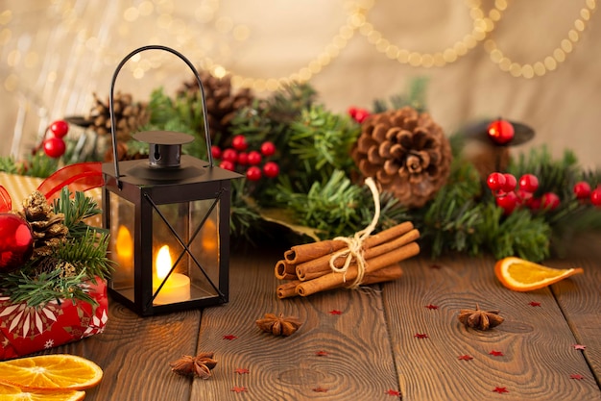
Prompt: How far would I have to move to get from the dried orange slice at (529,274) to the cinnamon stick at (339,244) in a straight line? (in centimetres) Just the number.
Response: 16

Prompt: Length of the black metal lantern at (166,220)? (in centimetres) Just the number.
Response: 19

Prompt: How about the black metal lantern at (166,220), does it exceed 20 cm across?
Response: No.

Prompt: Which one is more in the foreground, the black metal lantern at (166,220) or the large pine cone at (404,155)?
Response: black metal lantern

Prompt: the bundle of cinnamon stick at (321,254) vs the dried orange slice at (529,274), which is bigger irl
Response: bundle of cinnamon stick

